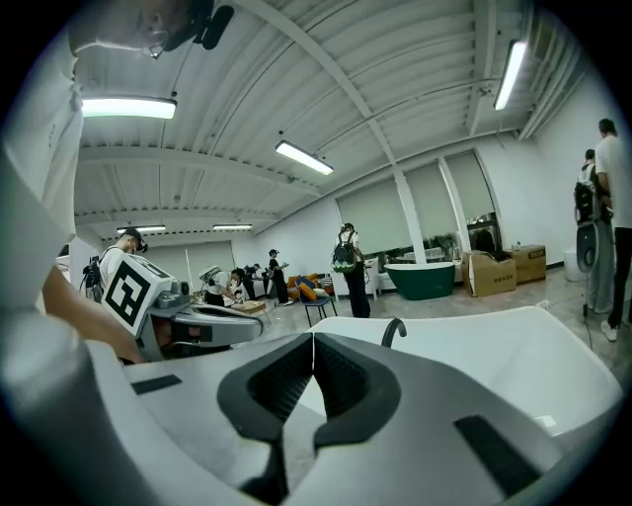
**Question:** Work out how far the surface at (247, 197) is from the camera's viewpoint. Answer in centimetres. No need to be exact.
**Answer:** It's roughly 305 centimetres from the lens.

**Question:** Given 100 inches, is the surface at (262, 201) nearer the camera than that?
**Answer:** no

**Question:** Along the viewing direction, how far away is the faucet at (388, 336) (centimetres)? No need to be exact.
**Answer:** That's 30 centimetres.

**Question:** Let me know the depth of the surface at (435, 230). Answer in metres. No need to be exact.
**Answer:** 2.46 metres.

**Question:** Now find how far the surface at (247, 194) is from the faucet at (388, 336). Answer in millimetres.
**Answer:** Best guess: 3483 millimetres.

